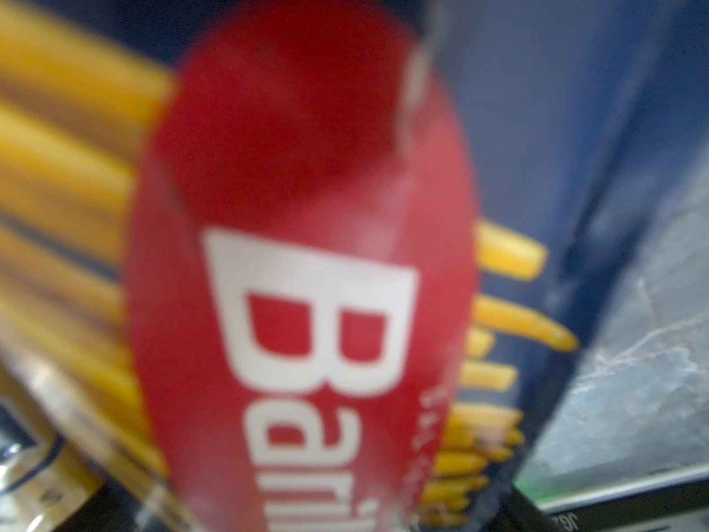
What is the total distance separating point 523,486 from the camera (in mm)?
149

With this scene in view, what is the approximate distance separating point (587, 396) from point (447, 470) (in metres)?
0.079

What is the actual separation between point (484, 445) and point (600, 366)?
65 millimetres

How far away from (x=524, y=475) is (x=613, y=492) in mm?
60

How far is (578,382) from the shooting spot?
0.358 ft

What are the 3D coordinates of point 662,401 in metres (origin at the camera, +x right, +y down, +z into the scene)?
(0.108, 0.045, 0.125)

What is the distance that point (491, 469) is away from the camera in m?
0.068

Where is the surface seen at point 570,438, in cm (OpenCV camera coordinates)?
(8.2, 6.2, 13.0)

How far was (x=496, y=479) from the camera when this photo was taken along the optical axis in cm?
6.9

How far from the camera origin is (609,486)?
0.534 ft

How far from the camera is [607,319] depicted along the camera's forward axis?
0.307ft

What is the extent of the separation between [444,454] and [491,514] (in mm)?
20

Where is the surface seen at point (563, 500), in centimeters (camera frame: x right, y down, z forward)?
(10.1, 10.8, 16.4)

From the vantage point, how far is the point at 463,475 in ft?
0.213

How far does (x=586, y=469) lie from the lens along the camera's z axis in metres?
0.148

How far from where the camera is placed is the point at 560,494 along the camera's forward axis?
0.528 feet
